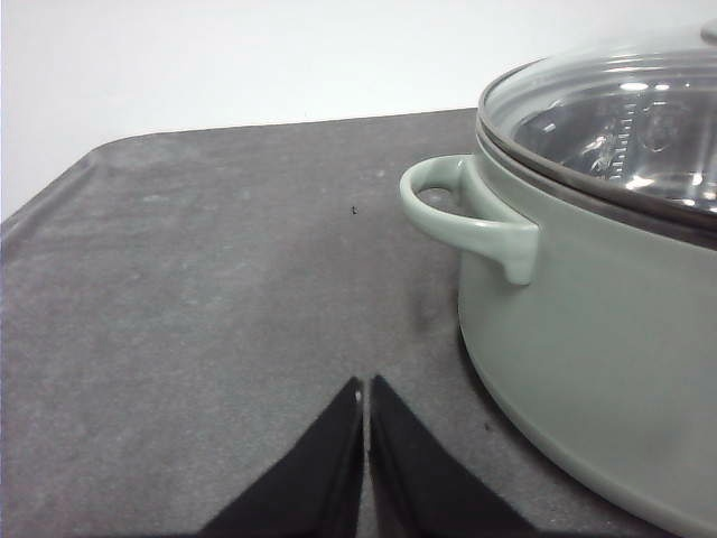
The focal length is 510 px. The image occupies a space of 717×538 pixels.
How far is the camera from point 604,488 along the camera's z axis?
207mm

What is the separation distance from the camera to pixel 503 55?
2.248ft

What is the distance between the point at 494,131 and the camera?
203 millimetres

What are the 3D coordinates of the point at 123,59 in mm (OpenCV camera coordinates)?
(-324, -271, 665)

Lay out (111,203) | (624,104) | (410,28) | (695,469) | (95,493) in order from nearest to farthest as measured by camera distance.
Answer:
(695,469), (95,493), (624,104), (111,203), (410,28)

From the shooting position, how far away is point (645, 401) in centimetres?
16.8

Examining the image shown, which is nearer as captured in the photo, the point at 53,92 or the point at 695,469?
the point at 695,469

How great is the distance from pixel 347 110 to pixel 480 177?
0.542 metres

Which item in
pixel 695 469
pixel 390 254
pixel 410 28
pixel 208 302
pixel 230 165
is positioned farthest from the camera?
pixel 410 28

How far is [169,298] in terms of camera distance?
14.85 inches

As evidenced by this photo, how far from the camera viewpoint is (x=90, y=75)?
0.673 metres

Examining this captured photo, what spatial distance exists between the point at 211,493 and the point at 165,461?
0.113ft

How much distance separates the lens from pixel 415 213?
19.6 cm

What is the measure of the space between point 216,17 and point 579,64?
1.671 feet

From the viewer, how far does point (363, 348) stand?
0.318 m

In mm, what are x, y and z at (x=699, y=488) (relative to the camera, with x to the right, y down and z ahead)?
(109, 73, 170)

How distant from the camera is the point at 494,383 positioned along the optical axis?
0.816 feet

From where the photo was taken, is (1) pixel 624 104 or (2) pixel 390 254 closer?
(1) pixel 624 104

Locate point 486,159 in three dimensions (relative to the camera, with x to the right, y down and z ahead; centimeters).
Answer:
(4.6, -4.4, 20.4)

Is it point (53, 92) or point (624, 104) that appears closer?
point (624, 104)

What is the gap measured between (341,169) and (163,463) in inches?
15.10

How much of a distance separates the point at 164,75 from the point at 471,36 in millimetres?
408

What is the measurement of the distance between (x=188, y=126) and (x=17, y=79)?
22.1 cm
